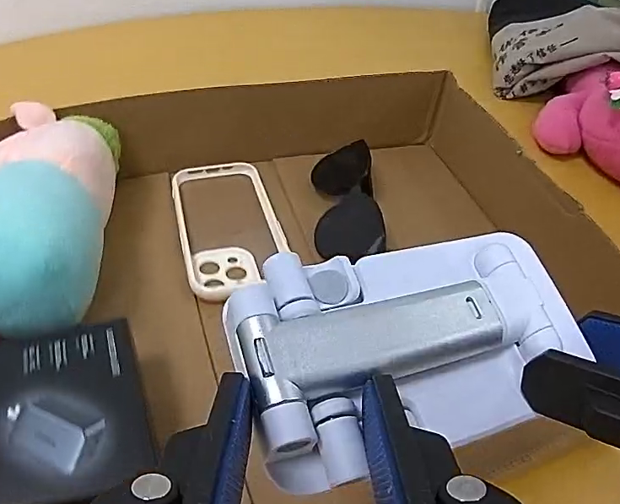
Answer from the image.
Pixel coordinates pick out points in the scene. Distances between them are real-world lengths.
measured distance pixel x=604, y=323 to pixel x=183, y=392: 23 centimetres
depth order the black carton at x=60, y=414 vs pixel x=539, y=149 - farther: pixel x=539, y=149
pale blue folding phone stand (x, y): x=397, y=338
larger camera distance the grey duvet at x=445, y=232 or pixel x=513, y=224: not in the image
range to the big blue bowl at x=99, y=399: no big blue bowl in view
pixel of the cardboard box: x=490, y=127
